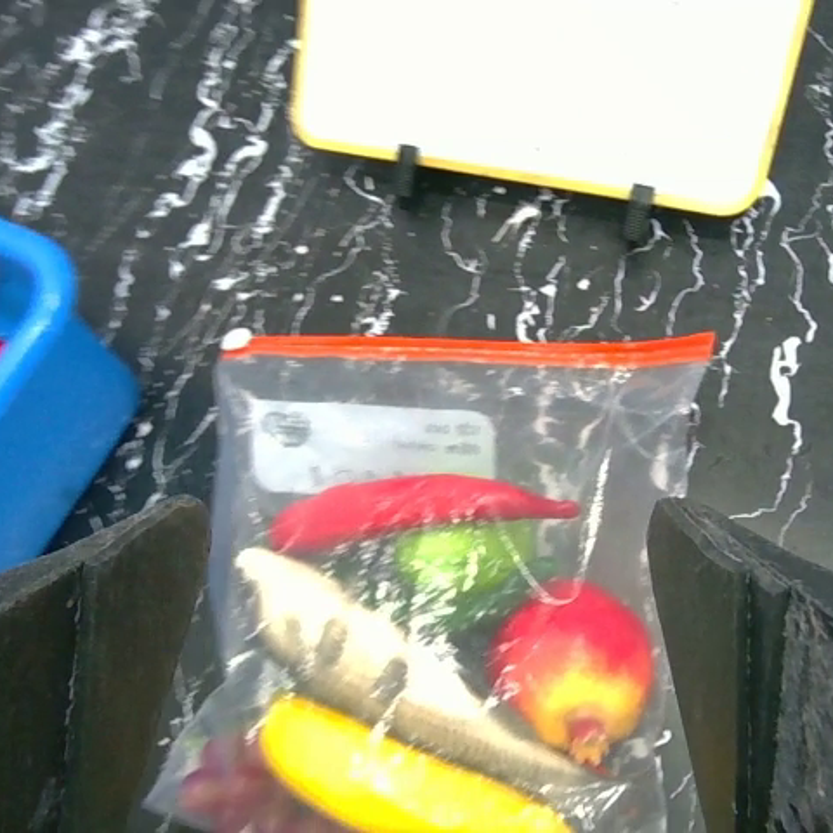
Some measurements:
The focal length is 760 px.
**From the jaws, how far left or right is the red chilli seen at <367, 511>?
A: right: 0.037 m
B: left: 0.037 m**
B

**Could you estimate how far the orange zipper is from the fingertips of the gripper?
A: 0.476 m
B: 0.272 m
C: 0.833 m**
B

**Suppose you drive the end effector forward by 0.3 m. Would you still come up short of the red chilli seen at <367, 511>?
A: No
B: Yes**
A

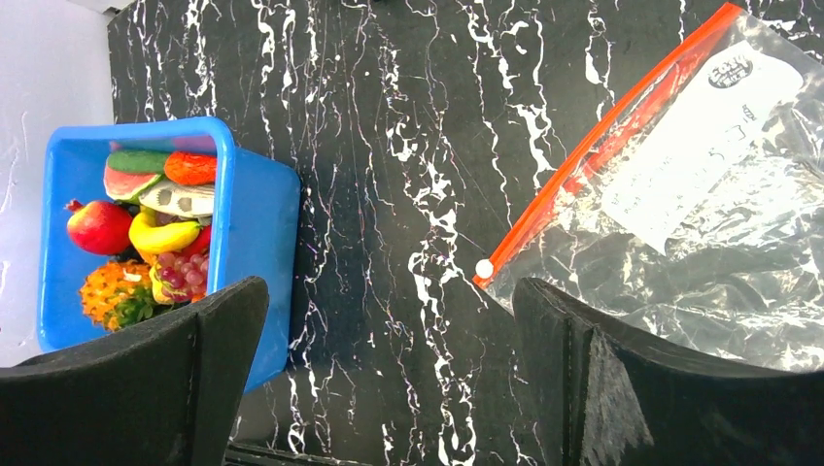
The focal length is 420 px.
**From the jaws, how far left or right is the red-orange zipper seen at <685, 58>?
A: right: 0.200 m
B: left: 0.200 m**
A

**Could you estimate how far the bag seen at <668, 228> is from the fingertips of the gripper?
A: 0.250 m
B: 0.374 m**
A

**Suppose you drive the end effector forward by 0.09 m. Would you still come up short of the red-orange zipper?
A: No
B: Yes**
B

